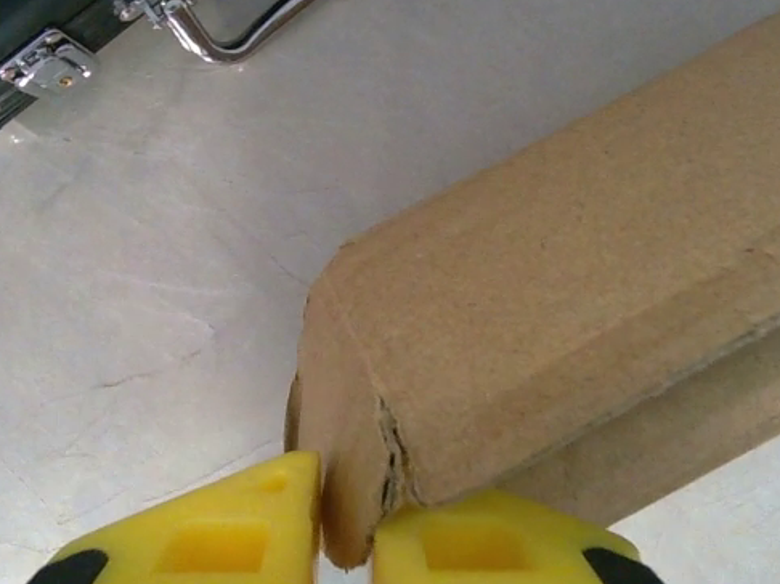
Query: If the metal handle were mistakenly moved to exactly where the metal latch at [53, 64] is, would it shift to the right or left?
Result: Left.
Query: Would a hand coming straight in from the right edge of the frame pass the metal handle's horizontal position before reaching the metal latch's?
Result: Yes.
